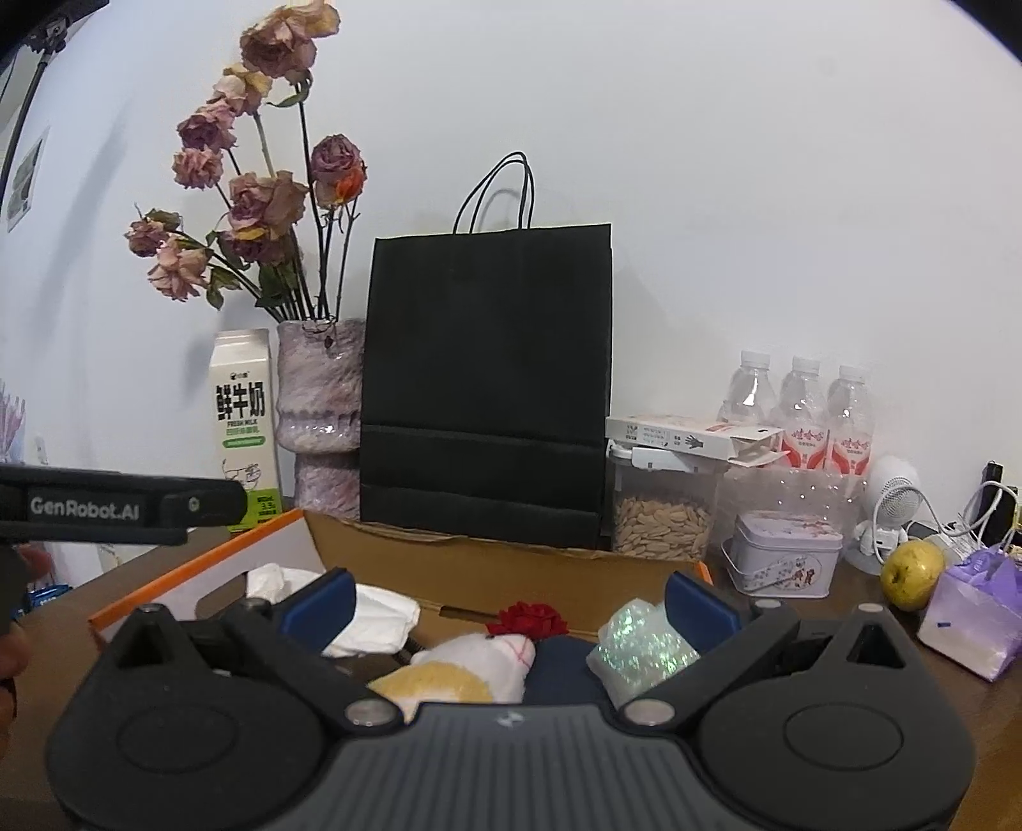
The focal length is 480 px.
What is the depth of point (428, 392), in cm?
45.7
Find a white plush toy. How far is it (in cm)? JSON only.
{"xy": [492, 661], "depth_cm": 20.2}
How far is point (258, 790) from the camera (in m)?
0.037
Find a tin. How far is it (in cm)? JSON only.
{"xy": [782, 553], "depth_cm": 37.7}
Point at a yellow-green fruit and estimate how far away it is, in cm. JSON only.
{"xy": [912, 573], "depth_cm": 30.9}
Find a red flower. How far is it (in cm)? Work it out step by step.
Position in the image: (526, 619)
Opposite edges: (494, 618), (567, 625)
Size in pixels = √((567 − 494)² + (625 − 618)²) = 73 px
Real size ≈ 5.0 cm
Distance from the camera = focal length × real size ÷ size in pixels = 480 × 5.0 ÷ 73 = 32.9 cm
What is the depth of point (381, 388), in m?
0.470
